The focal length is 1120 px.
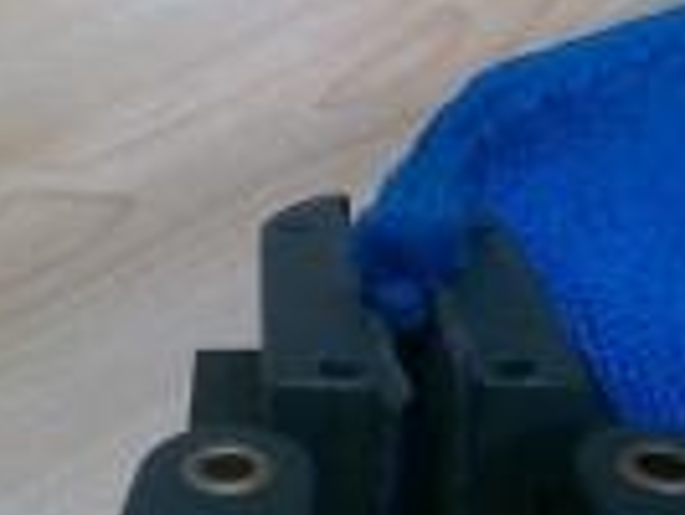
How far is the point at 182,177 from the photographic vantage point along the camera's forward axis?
0.183m

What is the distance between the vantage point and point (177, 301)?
0.561ft

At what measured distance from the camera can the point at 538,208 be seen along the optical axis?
0.179m

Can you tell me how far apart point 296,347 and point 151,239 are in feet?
0.308

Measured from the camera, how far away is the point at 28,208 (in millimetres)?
176

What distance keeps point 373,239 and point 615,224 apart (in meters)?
0.092

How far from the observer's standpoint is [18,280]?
169mm

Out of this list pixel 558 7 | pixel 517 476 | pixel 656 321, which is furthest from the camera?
pixel 558 7

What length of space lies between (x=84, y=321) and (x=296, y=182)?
42mm

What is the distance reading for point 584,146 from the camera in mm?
187

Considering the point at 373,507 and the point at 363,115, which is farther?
the point at 363,115

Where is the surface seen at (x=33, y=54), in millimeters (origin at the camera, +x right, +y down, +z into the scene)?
(-54, -36, 192)

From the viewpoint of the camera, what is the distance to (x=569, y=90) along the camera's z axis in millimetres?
191

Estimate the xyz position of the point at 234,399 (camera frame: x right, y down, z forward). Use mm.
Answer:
(-9, 11, 89)

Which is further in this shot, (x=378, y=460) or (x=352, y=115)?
(x=352, y=115)

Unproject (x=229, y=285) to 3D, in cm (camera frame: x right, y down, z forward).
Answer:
(-1.8, 0.4, 17.4)

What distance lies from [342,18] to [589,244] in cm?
6.3

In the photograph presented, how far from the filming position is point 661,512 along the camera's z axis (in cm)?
7.1

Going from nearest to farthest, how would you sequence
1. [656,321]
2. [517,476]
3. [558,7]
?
[517,476], [656,321], [558,7]

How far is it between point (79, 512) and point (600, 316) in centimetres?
8.2

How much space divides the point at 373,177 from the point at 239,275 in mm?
29

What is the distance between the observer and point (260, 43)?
20.0 cm
